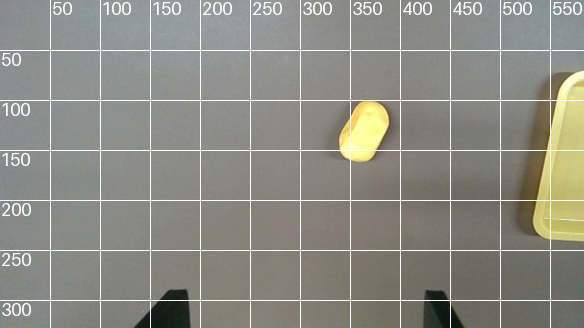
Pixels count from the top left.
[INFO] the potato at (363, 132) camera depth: 590 mm
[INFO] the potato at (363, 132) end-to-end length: 99 mm
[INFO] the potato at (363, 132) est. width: 62 mm
